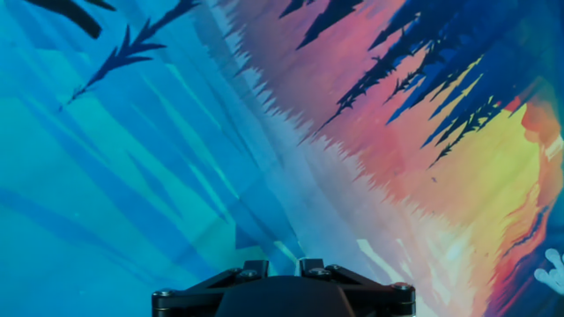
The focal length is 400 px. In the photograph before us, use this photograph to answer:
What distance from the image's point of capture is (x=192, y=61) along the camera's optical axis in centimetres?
20.5

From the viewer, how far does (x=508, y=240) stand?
1.503ft

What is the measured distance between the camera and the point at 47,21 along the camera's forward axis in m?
0.17

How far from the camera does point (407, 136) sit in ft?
1.01

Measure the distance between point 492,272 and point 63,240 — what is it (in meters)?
0.45

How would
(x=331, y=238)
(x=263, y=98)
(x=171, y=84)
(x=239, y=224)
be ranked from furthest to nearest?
(x=331, y=238), (x=239, y=224), (x=263, y=98), (x=171, y=84)

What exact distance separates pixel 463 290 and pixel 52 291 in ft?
1.33

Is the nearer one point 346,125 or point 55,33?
point 55,33

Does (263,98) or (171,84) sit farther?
(263,98)

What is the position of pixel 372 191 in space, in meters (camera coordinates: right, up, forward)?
(0.068, -0.021, 0.310)

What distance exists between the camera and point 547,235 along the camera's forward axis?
20.02 inches

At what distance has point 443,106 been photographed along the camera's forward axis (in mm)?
318

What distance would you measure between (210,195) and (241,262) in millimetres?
58

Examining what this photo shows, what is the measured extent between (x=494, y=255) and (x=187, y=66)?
0.41 m

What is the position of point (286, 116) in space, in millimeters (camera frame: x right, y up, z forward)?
(1, 30, 246)

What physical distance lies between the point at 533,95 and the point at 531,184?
0.369 feet

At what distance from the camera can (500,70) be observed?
34.0 cm

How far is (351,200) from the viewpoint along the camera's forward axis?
302mm

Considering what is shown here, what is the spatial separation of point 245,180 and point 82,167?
9.0cm

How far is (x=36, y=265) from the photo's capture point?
20.0 cm

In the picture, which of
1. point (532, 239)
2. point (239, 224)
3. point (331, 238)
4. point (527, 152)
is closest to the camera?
point (239, 224)

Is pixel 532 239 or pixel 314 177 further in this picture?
pixel 532 239

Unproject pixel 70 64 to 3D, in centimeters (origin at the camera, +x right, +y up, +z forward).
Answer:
(-9.6, 4.5, 17.9)
